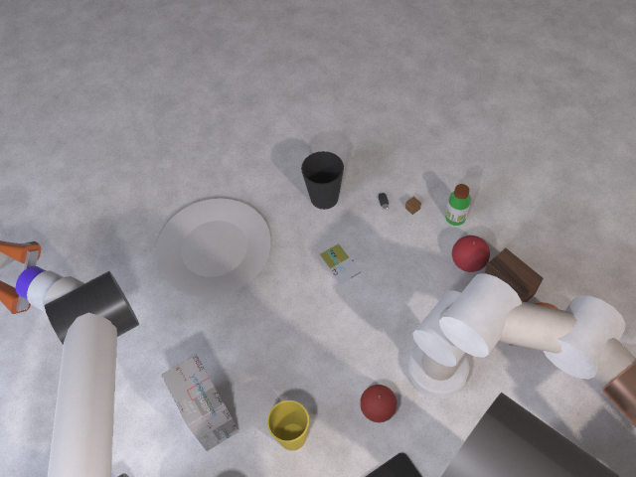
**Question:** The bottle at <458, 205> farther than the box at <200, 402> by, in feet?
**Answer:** about 1.0 ft

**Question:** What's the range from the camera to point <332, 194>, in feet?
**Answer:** about 4.5 ft

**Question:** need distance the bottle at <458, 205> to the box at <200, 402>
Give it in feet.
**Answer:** about 2.1 ft

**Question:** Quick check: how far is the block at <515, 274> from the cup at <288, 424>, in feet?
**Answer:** about 1.7 ft

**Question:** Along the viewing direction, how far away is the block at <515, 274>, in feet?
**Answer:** about 4.0 ft

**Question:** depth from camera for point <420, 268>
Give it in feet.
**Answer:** about 4.3 ft

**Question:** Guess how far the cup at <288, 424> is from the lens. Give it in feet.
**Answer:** about 3.8 ft

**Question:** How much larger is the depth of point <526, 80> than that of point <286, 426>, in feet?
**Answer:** about 1.4 ft

